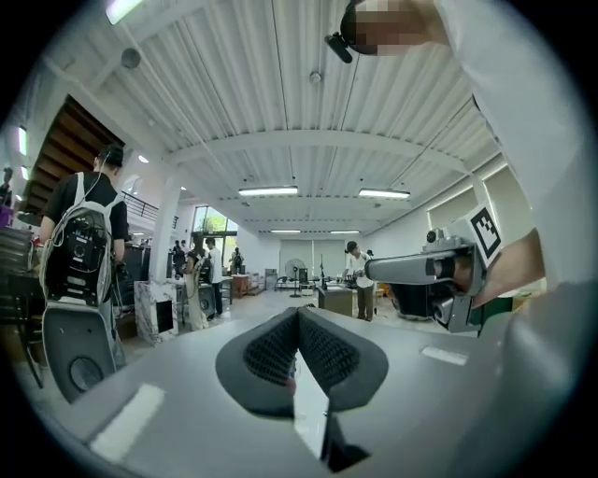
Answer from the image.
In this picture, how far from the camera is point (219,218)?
235.1 in

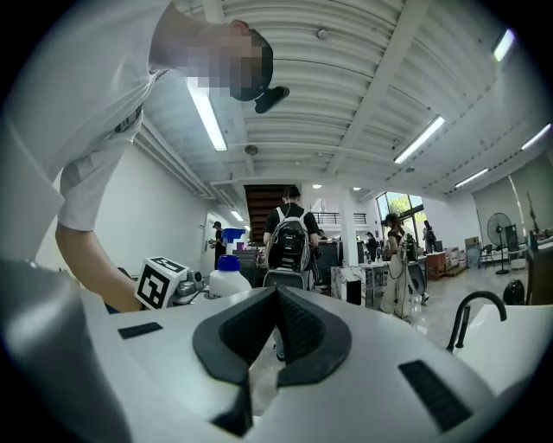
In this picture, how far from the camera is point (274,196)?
134.9 in

